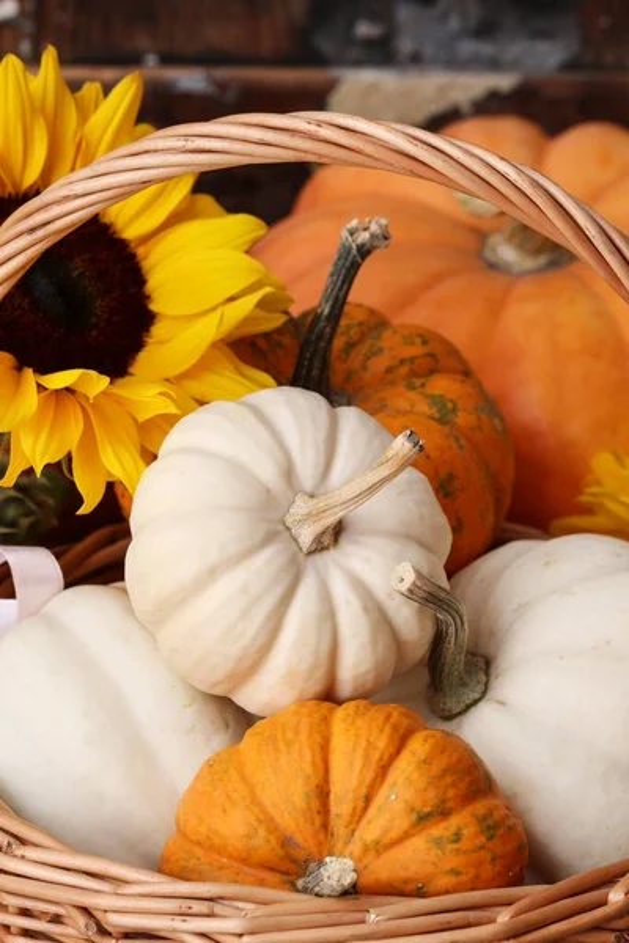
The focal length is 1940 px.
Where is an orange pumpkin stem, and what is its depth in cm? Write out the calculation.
Location: (335, 302)
Endpoints: (302, 388), (368, 219)
Apparent span = √((368 − 302)² + (388 − 219)²) = 181 px
Actual span ≈ 5.5 cm
Distance from the camera = focal length × actual span / apparent span = 1940 × 5.5 / 181 = 59.0 cm
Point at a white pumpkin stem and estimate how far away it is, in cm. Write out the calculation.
Location: (445, 646)
Endpoints: (411, 563), (467, 709)
Apparent span = √((467 − 411)² + (709 − 563)²) = 156 px
Actual span ≈ 4.2 cm
Distance from the camera = focal length × actual span / apparent span = 1940 × 4.2 / 156 = 52.2 cm
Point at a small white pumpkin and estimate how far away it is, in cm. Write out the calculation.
Location: (283, 550)
Endpoints: (242, 399), (324, 695)
Apparent span = √((324 − 242)² + (695 − 399)²) = 307 px
Actual span ≈ 8.0 cm
Distance from the camera = focal length × actual span / apparent span = 1940 × 8.0 / 307 = 50.6 cm
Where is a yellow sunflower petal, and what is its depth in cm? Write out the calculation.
Location: (198, 335)
Endpoints: (132, 366), (272, 289)
Apparent span = √((272 − 132)² + (366 − 289)²) = 160 px
Actual span ≈ 4.7 cm
Distance from the camera = focal length × actual span / apparent span = 1940 × 4.7 / 160 = 57.0 cm
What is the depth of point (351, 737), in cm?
47.1
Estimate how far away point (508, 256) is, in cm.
75.2
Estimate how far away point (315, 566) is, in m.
0.504
